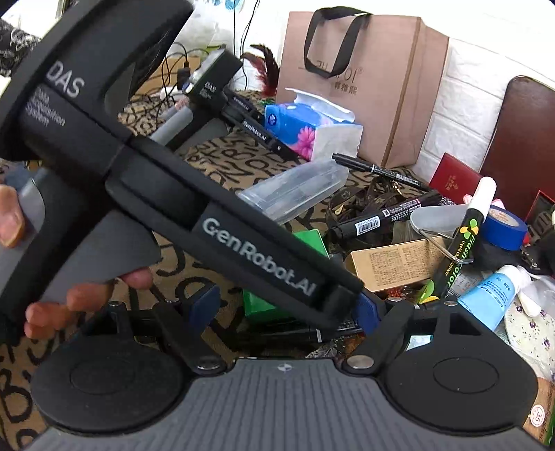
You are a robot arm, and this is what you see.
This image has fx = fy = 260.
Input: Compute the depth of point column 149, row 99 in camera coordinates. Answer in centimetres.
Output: 59.9 centimetres
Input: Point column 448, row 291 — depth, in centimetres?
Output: 14.3 centimetres
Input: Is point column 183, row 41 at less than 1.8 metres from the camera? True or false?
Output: true
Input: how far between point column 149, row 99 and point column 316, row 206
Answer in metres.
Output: 0.625 metres
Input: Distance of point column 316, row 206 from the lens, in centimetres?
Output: 27.8 centimetres
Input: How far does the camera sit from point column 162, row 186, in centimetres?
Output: 6.8 centimetres
